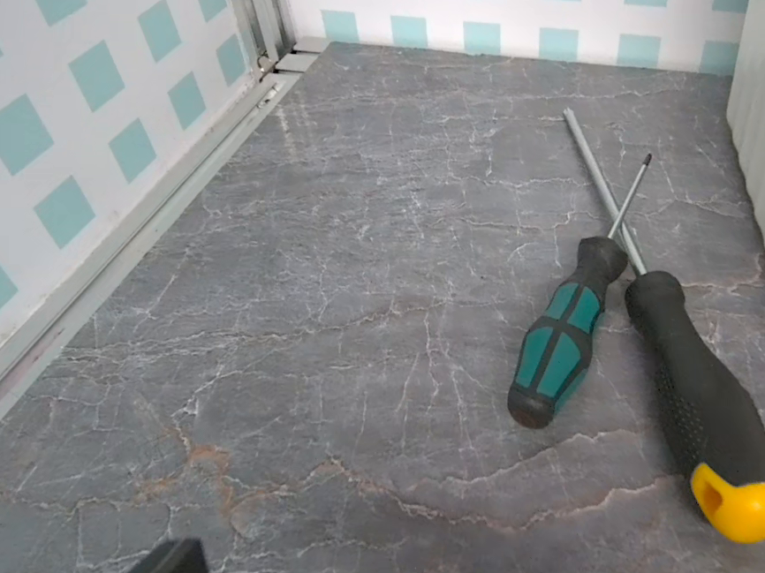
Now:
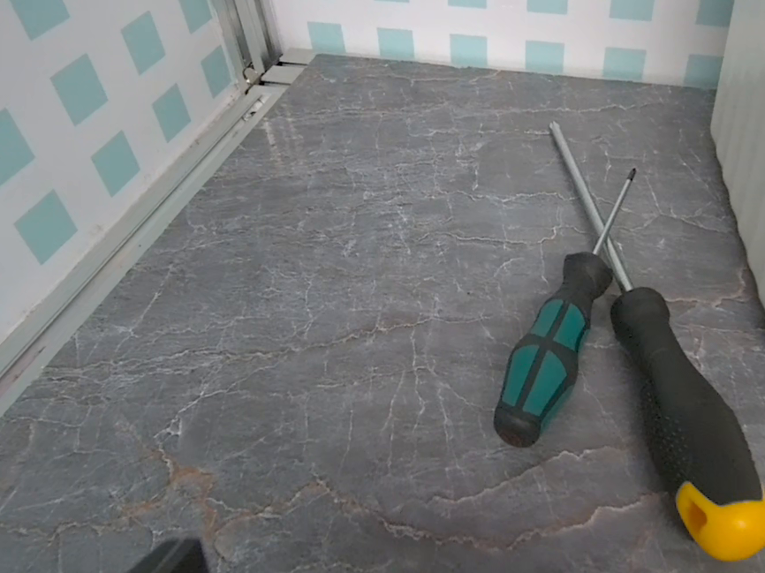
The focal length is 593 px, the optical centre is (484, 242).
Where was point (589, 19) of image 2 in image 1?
[604, 6]
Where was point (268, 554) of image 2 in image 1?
[283, 531]
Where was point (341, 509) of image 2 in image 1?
[355, 488]
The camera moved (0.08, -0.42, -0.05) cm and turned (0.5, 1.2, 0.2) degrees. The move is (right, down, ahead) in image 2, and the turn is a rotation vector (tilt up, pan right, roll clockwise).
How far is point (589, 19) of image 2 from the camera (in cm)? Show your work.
In image 1: (604, 6)
Lens distortion: small, but non-square pixels can throw off triangulation
Depth ≈ 42.2 cm
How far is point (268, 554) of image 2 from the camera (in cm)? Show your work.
In image 1: (283, 531)
Lens distortion: small, but non-square pixels can throw off triangulation
Depth ≈ 19.3 cm
